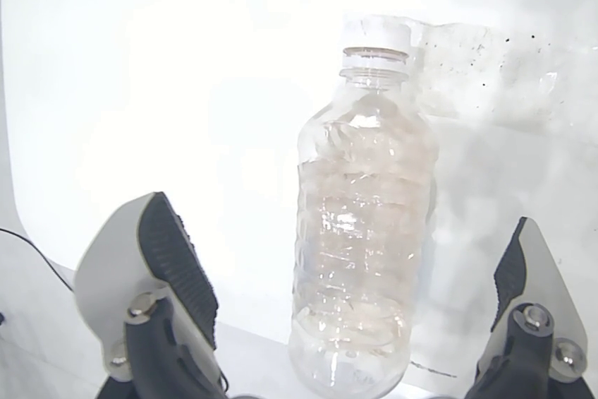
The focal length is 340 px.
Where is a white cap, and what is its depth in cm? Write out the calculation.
Pixel: (369, 31)
Opposite edges: (344, 30), (410, 36)
Size in the image = √((410 − 344)² + (36 − 30)²) = 66 px
Actual size ≈ 2.9 cm
Distance = focal length × actual size ÷ size in the image = 340 × 2.9 ÷ 66 = 14.9 cm
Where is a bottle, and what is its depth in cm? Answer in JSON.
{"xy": [369, 147], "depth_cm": 13.5}
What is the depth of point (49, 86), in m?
0.234
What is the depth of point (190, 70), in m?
0.206
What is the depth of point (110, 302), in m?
0.084
